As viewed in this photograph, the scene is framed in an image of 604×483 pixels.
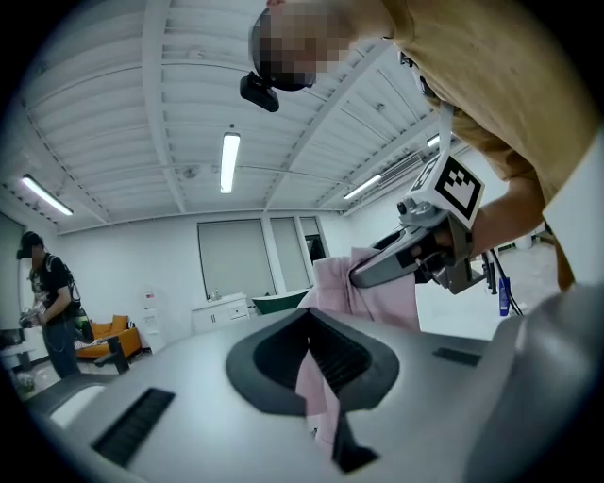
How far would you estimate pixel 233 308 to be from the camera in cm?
226.0

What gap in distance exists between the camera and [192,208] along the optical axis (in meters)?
2.597

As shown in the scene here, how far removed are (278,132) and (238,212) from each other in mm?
2260

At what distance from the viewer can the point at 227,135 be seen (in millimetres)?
1213

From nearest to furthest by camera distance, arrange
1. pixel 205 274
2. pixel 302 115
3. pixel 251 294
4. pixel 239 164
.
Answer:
pixel 302 115, pixel 239 164, pixel 205 274, pixel 251 294

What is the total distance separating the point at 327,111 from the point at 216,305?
11.007ft

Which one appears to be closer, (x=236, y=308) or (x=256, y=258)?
(x=236, y=308)

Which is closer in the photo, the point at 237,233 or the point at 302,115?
the point at 302,115

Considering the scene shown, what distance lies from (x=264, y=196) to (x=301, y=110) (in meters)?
2.108

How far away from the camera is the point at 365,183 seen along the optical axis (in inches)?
123.47

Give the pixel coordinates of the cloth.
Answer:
(377,293)

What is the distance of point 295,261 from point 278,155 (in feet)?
8.699

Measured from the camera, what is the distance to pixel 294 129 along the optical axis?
1728mm

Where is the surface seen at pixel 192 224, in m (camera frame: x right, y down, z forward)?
(-2.530, -0.354, 2.725)

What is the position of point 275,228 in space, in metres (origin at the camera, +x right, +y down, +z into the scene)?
(-0.815, -0.298, 3.813)

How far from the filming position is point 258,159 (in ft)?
6.911

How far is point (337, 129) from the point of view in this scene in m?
1.857

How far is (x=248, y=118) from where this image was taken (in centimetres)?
135.8
